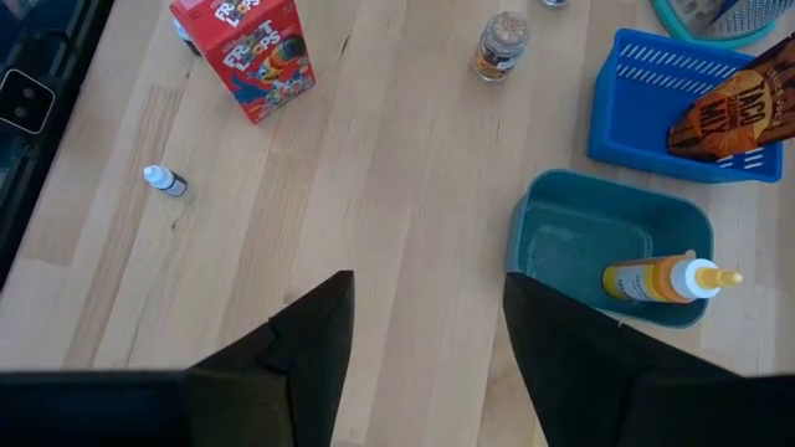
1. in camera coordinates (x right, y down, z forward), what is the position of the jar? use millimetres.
[91, -154, 350]
